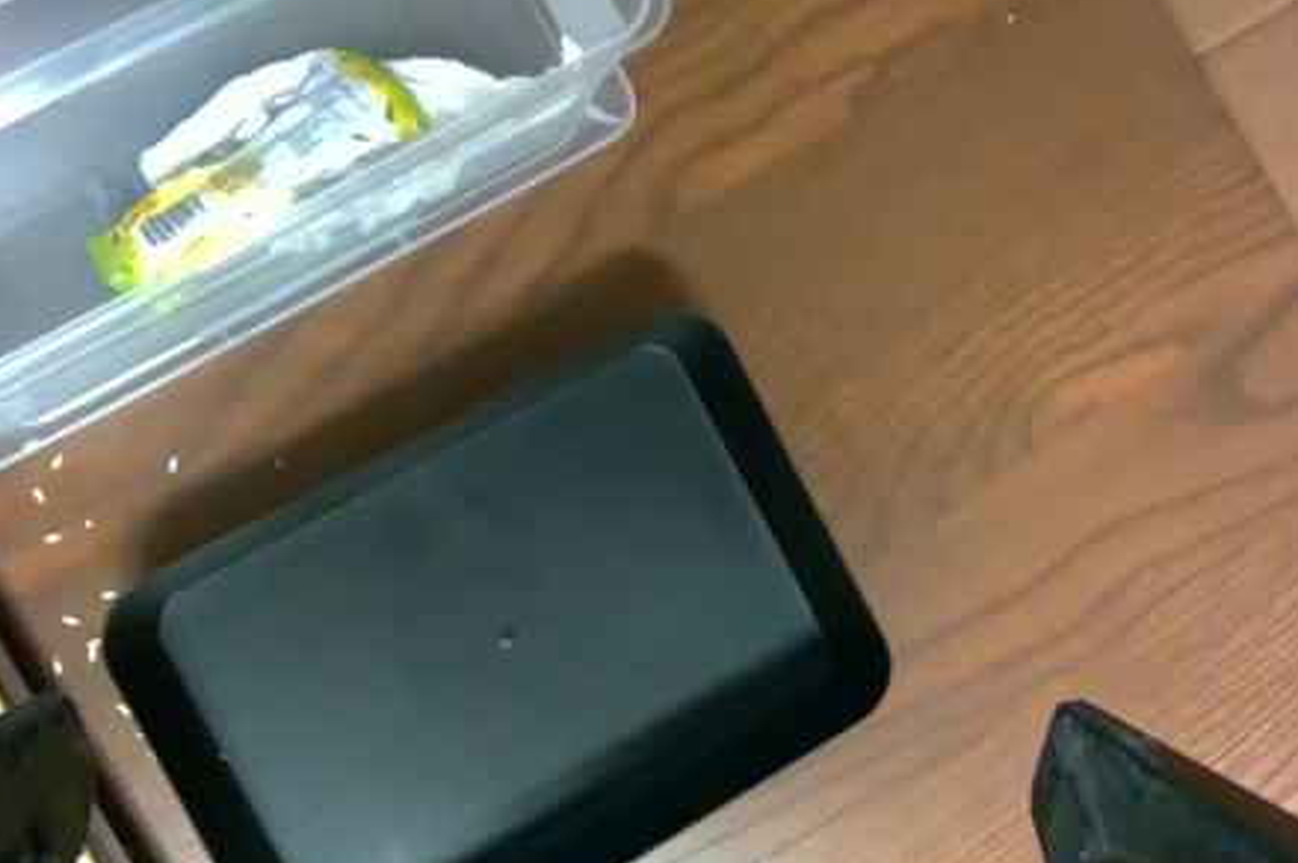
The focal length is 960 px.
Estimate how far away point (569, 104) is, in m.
0.38
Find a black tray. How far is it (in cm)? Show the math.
Pixel: (495, 657)
Opposite edges: (195, 827), (812, 502)
Span in pixels = √((812 − 195)² + (827 − 502)²) = 697 px
Physical span ≈ 28.1 cm
Distance = focal length × physical span ÷ span in pixels = 960 × 28.1 ÷ 697 = 38.7 cm
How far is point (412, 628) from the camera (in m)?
0.40
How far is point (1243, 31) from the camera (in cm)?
47.6
